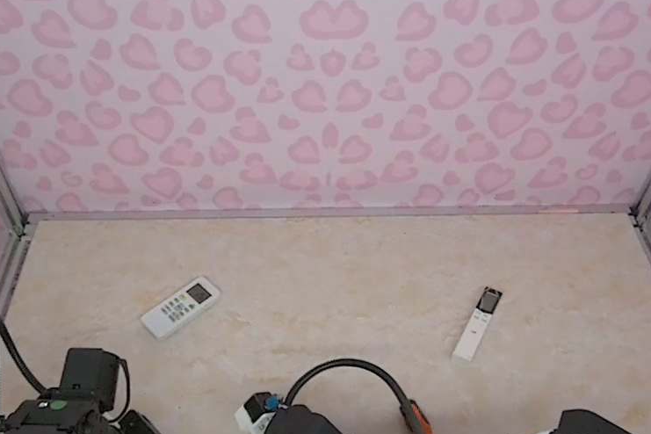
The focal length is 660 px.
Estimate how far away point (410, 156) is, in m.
1.18
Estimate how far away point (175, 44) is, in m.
1.00
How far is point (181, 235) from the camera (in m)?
1.20
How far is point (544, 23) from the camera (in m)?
0.99
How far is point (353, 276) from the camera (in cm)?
113.9
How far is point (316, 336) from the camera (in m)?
1.06
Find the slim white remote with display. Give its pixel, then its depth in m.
(481, 316), 1.060 m
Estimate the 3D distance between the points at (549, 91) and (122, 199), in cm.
77.6
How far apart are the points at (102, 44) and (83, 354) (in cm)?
52.4
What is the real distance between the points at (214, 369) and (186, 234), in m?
0.29
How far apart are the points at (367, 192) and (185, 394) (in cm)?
50.8
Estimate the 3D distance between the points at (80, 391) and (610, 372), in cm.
79.3
